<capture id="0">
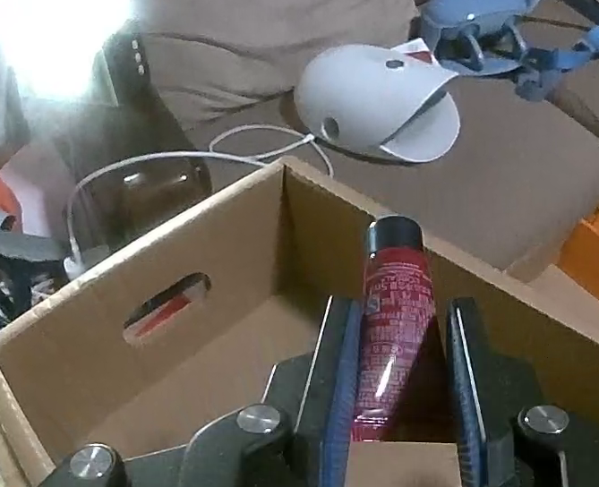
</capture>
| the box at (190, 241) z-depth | 33.9 centimetres |
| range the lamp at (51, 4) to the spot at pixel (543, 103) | 70.4 centimetres |
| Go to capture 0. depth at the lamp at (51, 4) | 47.1 centimetres |
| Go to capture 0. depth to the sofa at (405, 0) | 90.6 centimetres |
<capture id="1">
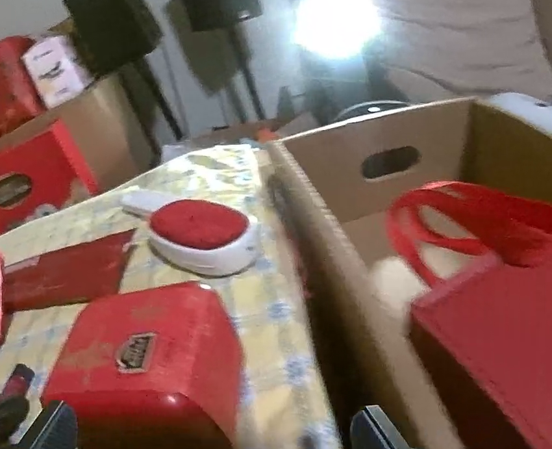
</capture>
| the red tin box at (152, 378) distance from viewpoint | 13.0 centimetres |
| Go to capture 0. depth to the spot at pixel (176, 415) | 35.3 centimetres |
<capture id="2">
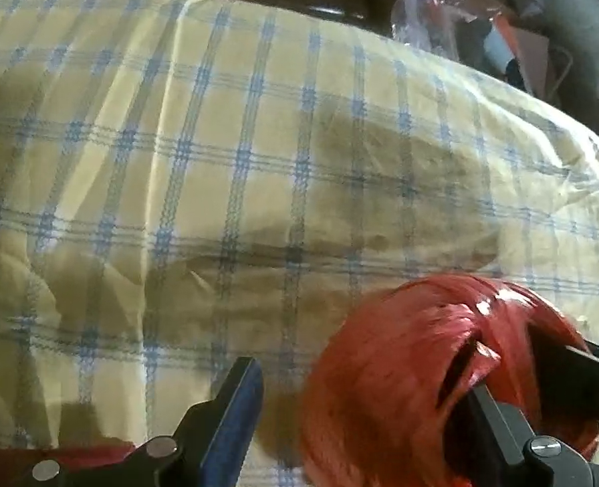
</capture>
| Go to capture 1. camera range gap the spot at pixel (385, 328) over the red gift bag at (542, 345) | 3.5 centimetres |
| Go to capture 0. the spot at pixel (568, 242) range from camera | 72.1 centimetres |
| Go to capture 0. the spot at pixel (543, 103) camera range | 78.0 centimetres |
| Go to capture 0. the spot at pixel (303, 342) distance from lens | 38.6 centimetres |
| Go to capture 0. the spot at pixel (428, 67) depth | 65.6 centimetres |
